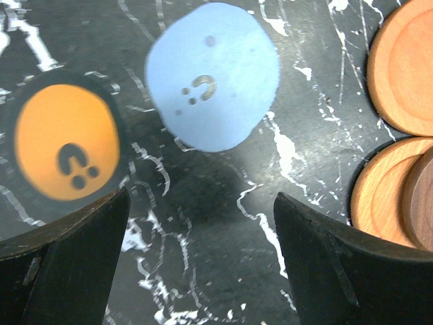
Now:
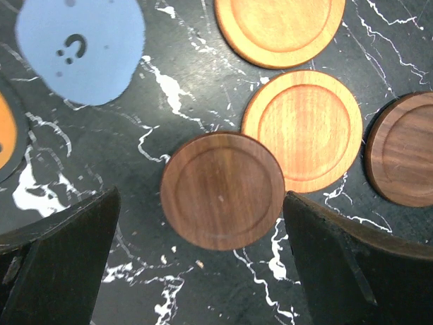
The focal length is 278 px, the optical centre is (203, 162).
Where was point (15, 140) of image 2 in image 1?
[114, 168]
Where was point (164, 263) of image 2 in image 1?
[230, 318]
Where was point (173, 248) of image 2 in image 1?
[243, 305]
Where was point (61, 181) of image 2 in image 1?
[149, 218]
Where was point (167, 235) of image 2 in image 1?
[240, 292]
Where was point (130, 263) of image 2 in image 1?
[195, 312]
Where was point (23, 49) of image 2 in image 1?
[148, 79]
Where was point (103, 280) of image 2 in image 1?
[163, 323]
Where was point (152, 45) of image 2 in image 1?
[279, 103]
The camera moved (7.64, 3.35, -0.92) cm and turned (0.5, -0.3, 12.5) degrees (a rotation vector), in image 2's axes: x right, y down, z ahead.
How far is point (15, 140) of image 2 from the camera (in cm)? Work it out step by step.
Match in image 1: (114, 168)
Lens distortion: small
Corrected for the turn = (114, 168) rotated by (-0.5, 0.3, -12.5) degrees = (119, 189)
Shift in x = 119 - 15 = 104 px
Pixels from centre = 119 - 203 = -84 px
Depth = (focal length · move right - pixels from centre · move ahead) / shift = (278 · 7.64 - (-84) · (-0.92)) / 104 = (2123.92 - 77.28) / 104 = 2046.64 / 104 = 19.7 cm
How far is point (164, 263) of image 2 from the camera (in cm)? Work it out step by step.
Match in image 1: (230, 318)
Lens distortion: small
Corrected for the turn = (230, 318) rotated by (-0.5, 0.3, -12.5) degrees = (265, 312)
Shift in x = 265 - 164 = 101 px
Pixels from centre = 265 - 203 = 62 px
Depth = (focal length · move right - pixels from centre · move ahead) / shift = (278 · 7.64 - 62 · (-0.92)) / 101 = (2123.92 - (-57.04)) / 101 = 2180.96 / 101 = 21.6 cm
